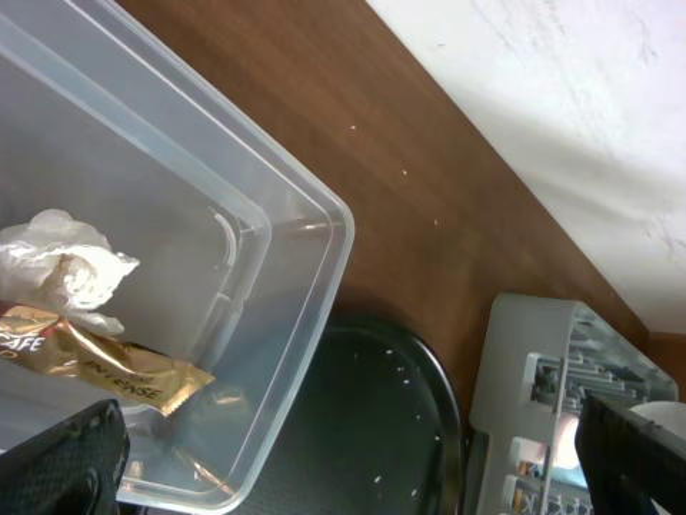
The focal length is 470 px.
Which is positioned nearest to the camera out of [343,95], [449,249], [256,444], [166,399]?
[256,444]

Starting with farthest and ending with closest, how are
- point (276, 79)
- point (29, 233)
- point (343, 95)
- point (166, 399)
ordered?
point (343, 95), point (276, 79), point (166, 399), point (29, 233)

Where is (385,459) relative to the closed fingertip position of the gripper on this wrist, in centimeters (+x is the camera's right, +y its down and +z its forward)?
(4.0, 16.5, 35.8)

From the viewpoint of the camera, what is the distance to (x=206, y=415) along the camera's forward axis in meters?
0.30

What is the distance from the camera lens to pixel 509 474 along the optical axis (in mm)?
498

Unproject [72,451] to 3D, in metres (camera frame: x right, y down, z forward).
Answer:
(-0.045, 0.032, 0.078)

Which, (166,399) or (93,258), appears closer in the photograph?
(93,258)

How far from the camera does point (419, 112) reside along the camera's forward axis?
1.644ft

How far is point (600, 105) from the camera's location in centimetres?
47.7

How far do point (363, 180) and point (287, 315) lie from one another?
19.8cm

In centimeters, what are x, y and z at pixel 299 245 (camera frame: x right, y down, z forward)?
(-2.9, -0.8, 32.0)

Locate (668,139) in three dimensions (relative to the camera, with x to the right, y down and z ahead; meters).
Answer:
(0.353, -0.128, 0.490)

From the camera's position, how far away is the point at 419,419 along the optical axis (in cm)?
48.6

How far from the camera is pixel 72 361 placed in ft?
0.78

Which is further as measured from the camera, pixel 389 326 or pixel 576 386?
pixel 576 386

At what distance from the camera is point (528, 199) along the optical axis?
65.8 cm

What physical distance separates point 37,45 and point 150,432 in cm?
24.2

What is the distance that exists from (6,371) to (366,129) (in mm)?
338

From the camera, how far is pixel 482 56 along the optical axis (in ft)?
1.54

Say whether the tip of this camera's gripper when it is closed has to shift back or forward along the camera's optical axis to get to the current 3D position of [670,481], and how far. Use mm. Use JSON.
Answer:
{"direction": "back", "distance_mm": 28}

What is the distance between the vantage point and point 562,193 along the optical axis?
0.65m

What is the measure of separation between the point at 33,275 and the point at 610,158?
583 mm

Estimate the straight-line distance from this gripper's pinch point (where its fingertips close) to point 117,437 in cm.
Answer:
4.7

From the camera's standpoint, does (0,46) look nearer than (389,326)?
Yes

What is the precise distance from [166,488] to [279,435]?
0.516 feet

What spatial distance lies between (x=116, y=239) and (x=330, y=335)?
19.2 cm

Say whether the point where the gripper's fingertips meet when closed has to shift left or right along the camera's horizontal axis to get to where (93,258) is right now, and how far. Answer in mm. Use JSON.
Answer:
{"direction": "left", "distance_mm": 125}
